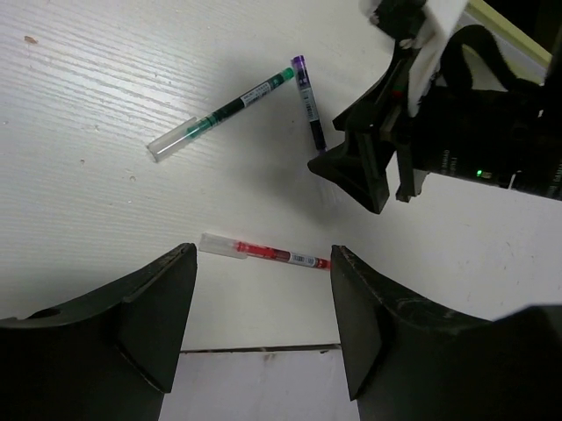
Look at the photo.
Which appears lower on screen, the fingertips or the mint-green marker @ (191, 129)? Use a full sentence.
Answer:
In the shot, the fingertips appear lower than the mint-green marker @ (191, 129).
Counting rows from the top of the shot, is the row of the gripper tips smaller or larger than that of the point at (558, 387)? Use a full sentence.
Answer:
The row number is smaller for the gripper tips.
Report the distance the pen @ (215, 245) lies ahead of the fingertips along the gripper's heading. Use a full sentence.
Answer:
The forward offset of the pen @ (215, 245) from the gripper's fingertips along the gripper's axis is 8.0 centimetres.
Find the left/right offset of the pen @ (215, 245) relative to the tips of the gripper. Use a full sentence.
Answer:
For the fingers to line up with the pen @ (215, 245), the hand should shift 4.4 centimetres left.
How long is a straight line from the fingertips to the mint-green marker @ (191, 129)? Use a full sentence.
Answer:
The gap from the gripper tips to the mint-green marker is around 15.7 centimetres.
